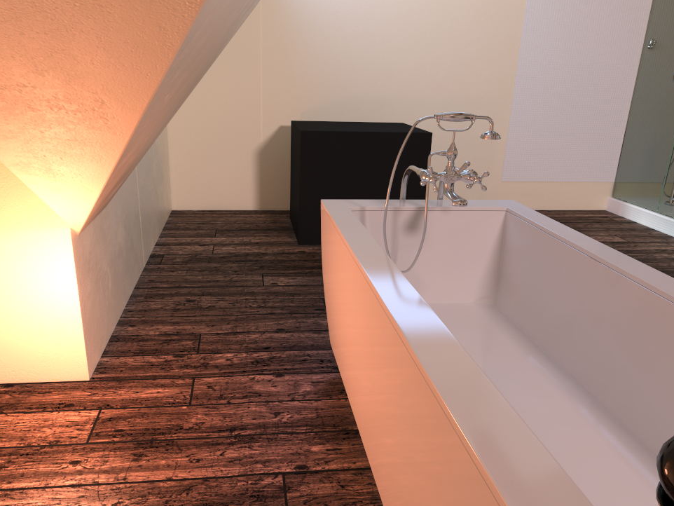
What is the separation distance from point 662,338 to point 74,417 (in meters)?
1.81

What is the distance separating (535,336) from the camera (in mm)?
2096

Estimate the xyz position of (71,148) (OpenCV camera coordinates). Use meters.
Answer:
(-0.62, -0.24, 1.46)

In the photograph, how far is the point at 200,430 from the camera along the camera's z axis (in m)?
2.04

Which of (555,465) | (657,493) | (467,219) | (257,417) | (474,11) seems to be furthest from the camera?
(474,11)

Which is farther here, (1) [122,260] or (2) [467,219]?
(1) [122,260]

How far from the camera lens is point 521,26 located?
512cm

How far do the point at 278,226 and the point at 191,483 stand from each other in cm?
308

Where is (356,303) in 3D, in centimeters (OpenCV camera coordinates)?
(5, 14, 171)

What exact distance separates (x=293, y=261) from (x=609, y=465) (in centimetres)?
265

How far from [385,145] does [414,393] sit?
10.3 ft

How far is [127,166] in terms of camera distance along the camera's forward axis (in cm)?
203

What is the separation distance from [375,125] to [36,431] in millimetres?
3265

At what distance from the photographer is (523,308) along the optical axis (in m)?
2.22

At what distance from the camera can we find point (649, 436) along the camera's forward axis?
59.6 inches

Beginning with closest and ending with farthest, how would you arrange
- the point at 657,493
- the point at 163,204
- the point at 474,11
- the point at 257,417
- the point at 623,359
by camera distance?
the point at 657,493, the point at 623,359, the point at 257,417, the point at 163,204, the point at 474,11

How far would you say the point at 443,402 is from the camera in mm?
966

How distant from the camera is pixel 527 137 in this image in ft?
17.7

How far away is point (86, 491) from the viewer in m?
1.73

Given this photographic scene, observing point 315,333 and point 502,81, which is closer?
point 315,333

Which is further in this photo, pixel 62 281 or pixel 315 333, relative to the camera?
pixel 315 333

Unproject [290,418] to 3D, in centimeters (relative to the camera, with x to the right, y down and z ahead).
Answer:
(-16, 57, 213)

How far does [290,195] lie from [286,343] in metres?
2.37
